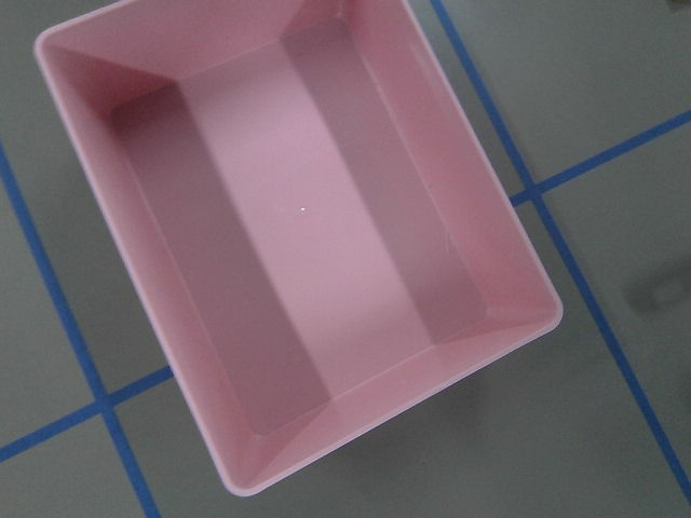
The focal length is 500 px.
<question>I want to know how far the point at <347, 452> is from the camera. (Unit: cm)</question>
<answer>Depth: 40.6 centimeters.</answer>
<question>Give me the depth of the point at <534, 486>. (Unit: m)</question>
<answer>Estimated at 0.417 meters.</answer>
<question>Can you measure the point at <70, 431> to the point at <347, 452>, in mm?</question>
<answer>I'd say 216 millimeters.</answer>
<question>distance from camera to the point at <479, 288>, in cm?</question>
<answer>The depth is 42.8 centimeters.</answer>
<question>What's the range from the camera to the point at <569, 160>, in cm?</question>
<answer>That's 45.6 centimeters.</answer>
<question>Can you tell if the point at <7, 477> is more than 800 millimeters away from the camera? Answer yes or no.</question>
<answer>No.</answer>
